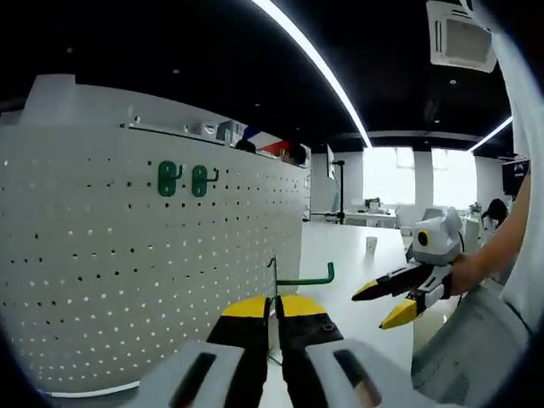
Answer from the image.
> Tell me the distance between the spot at pixel (338,316) and the spot at pixel (352,116). (in feet)
around 11.9 ft
> I need to know if the spot at pixel (314,320) is closer than 0.18 ft to the camera. (yes/no)
no
> Work out which of the spot at pixel (313,194) and the spot at pixel (352,116) is closer to the camera.
the spot at pixel (352,116)
> Checking: how far is the spot at pixel (150,266) from my camera right now? (in feet)
around 0.6 ft
